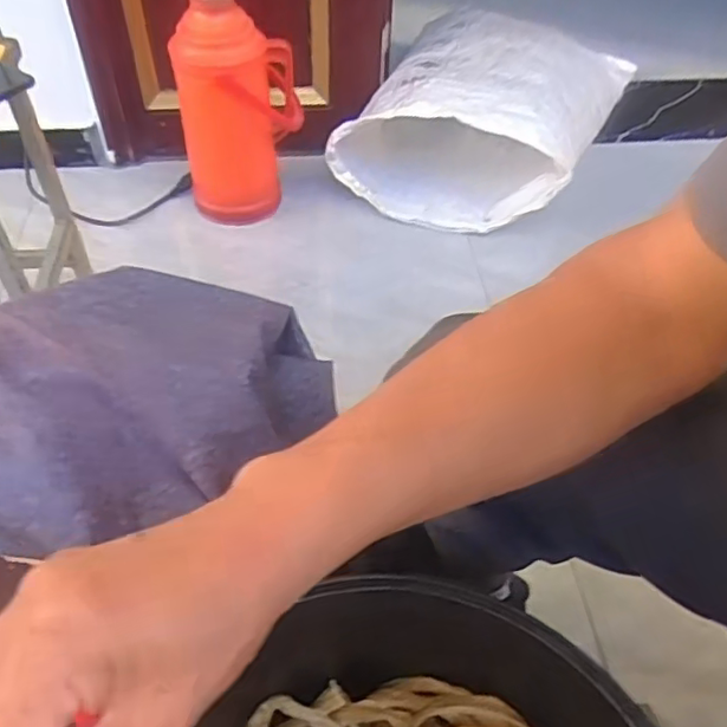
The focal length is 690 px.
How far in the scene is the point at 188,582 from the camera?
231mm

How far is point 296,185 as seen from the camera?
1357 mm

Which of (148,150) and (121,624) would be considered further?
(148,150)

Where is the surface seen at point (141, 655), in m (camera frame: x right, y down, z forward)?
(-0.070, 0.092, 0.215)

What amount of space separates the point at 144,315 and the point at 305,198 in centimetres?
84.7

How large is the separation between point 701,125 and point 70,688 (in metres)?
1.754

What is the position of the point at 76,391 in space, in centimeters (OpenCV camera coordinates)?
(-19.6, 1.9, 47.0)

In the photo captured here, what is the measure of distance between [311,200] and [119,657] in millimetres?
1207

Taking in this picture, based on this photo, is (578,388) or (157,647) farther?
(578,388)

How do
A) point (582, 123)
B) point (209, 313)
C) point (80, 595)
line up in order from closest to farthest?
point (80, 595), point (209, 313), point (582, 123)

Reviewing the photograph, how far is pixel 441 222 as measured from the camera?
1303 millimetres

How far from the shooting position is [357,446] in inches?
10.99

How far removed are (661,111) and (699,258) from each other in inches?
59.81

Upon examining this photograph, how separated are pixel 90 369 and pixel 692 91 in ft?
5.511

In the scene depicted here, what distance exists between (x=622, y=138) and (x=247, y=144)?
0.853 m

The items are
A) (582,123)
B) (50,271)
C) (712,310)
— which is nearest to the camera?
(712,310)

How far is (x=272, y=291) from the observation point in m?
1.167

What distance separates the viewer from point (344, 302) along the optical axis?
3.888 ft

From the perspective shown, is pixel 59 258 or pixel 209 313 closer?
pixel 209 313

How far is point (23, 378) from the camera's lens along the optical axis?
18.16 inches

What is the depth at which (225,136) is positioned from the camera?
47.21 inches

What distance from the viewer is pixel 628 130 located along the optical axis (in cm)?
158.6

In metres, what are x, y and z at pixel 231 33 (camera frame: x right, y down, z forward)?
(-0.206, -0.511, 1.097)
